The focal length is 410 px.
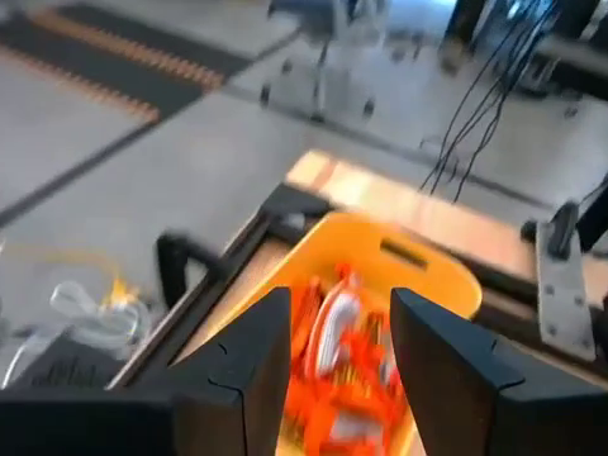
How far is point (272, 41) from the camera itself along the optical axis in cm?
303.6

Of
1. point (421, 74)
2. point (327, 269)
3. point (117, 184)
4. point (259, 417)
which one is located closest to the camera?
point (259, 417)

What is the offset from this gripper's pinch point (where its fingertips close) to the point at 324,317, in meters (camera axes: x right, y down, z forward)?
(0.003, 0.047, 0.199)

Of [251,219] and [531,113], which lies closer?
[251,219]

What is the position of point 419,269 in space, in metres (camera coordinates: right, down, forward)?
(0.100, 0.036, 0.353)

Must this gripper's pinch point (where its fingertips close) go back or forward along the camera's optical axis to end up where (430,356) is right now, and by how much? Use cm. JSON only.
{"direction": "back", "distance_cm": 2.8}

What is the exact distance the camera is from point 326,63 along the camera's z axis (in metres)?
2.80

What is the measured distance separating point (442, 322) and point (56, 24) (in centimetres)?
343.7

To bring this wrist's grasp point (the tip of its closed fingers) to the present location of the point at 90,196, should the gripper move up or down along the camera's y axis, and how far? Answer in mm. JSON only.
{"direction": "up", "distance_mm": 145}

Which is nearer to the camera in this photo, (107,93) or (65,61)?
(107,93)

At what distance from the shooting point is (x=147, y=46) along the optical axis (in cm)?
270.6

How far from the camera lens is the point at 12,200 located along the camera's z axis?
1.59 metres

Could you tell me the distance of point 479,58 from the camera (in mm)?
3273

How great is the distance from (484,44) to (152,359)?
3710mm

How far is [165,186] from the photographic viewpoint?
176.1cm

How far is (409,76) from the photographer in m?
2.90

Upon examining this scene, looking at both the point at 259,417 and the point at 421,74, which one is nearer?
the point at 259,417

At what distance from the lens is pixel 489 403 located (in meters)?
0.06

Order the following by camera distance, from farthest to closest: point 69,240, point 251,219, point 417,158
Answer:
point 417,158 → point 69,240 → point 251,219

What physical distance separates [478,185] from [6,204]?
6.788ft

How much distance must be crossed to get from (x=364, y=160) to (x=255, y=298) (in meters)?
1.86

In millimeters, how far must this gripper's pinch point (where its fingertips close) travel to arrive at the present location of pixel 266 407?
44

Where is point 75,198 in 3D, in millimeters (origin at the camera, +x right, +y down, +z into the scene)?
(-909, -118, 1643)

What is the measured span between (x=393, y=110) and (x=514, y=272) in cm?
222.0

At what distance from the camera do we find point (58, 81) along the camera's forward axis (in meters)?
2.25

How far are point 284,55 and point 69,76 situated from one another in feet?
4.43

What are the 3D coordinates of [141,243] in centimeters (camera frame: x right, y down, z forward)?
(-59.7, 5.9, 151.7)
